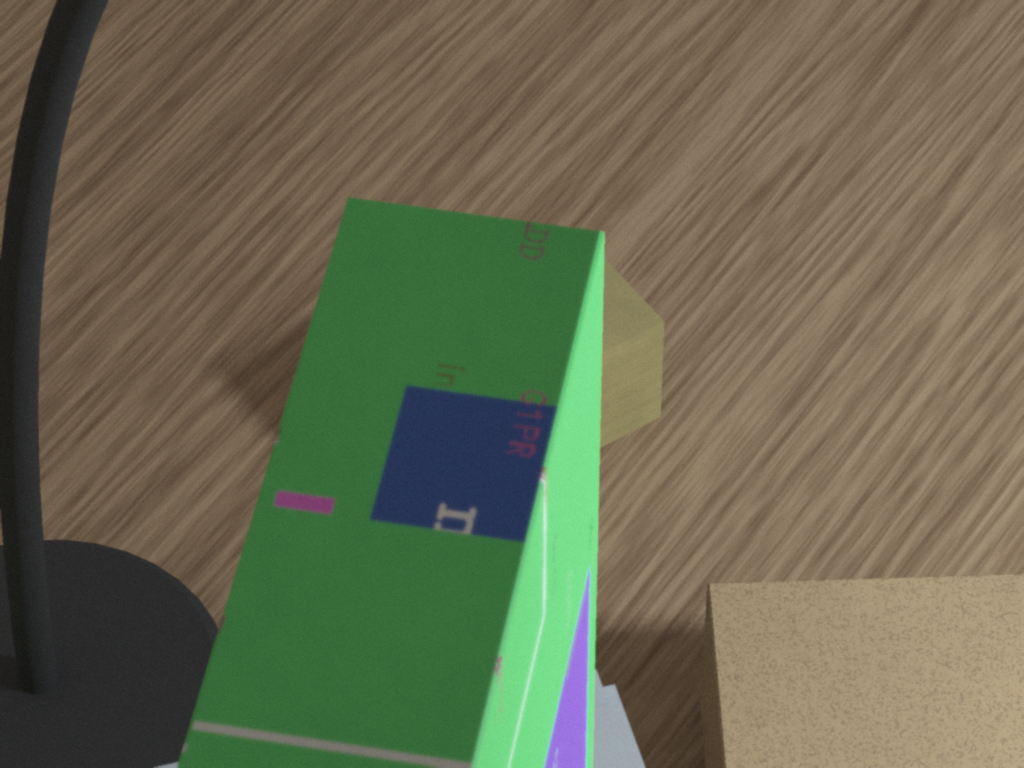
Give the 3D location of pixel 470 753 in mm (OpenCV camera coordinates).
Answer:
(-7, 67, 727)

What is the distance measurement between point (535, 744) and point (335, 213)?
83.4 cm

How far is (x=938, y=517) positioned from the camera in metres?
1.531

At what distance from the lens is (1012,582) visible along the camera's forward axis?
4.649 feet

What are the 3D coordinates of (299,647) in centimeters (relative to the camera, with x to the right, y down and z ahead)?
(-3.9, 4.9, 74.3)

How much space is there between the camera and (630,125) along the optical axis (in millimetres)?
1671

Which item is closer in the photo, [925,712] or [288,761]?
[288,761]

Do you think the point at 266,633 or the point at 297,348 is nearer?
the point at 266,633

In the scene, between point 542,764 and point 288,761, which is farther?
point 542,764

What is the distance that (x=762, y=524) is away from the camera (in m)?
1.529

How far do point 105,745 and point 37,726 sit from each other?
0.086 feet

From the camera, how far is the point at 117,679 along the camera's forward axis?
145.8 centimetres

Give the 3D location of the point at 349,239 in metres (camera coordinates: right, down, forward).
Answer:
(-0.033, -0.029, 0.812)

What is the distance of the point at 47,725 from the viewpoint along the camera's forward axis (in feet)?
4.740

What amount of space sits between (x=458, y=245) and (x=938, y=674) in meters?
0.614

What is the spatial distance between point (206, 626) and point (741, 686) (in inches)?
8.30

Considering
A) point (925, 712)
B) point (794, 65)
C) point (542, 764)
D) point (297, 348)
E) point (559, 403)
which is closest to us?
point (559, 403)

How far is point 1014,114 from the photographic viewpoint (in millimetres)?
1675

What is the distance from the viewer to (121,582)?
1488 mm

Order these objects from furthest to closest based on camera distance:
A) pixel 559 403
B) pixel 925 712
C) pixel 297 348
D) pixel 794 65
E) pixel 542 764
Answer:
pixel 794 65 > pixel 297 348 > pixel 925 712 > pixel 542 764 > pixel 559 403

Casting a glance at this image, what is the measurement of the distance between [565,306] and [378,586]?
79 millimetres

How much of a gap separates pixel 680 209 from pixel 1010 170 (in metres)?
0.138

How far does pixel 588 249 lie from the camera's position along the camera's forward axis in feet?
2.658
